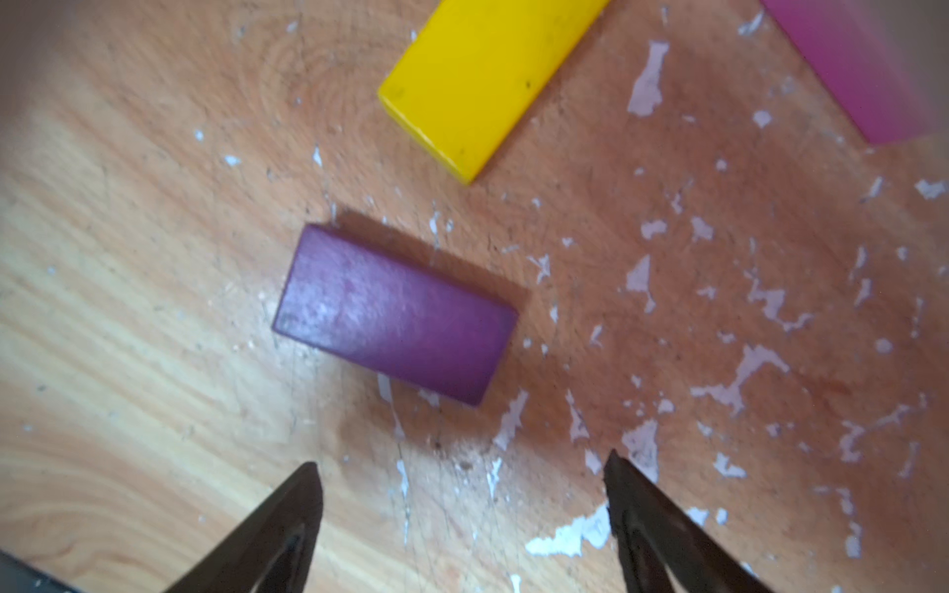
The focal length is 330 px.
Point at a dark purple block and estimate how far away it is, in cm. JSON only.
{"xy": [367, 307], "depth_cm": 8.7}
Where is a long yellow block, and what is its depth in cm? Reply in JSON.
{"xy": [486, 54], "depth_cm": 8.0}
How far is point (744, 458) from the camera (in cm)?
12.1
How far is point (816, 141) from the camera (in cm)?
10.6
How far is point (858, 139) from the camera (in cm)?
10.7
